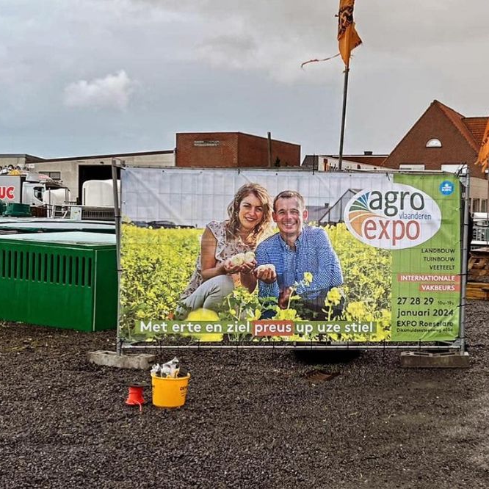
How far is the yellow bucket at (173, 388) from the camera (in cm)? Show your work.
Edges: (151, 389), (188, 389)
Actual size: about 31.9 cm
Apparent size = 188 - 151 = 37 px
Focal length: about 700 px
Distance from the camera = focal length * actual size / apparent size = 700 * 31.9 / 37 = 603.5 cm
